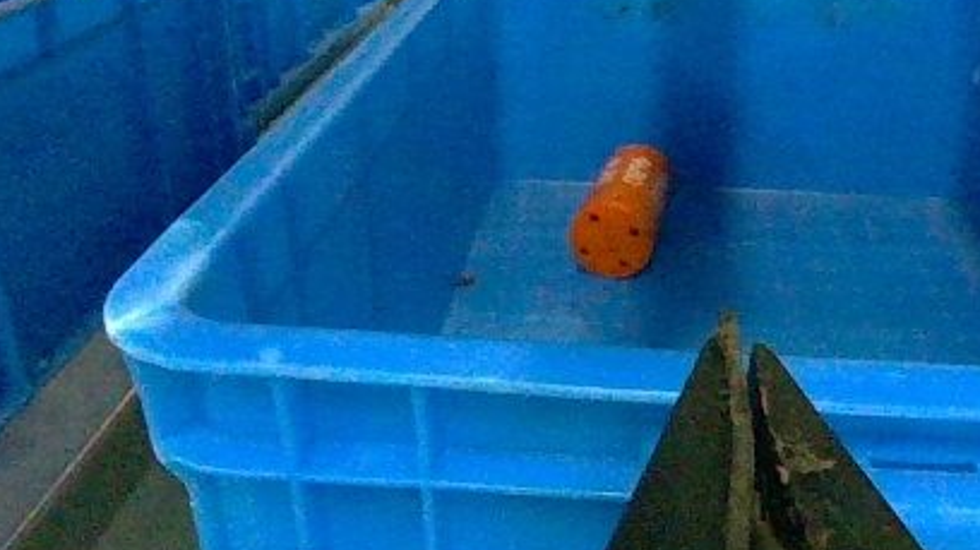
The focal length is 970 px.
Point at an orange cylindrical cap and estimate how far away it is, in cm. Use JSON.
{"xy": [623, 207], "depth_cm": 49.9}
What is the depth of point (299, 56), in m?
0.795
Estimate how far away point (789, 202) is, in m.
0.595
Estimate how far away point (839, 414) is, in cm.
16.8
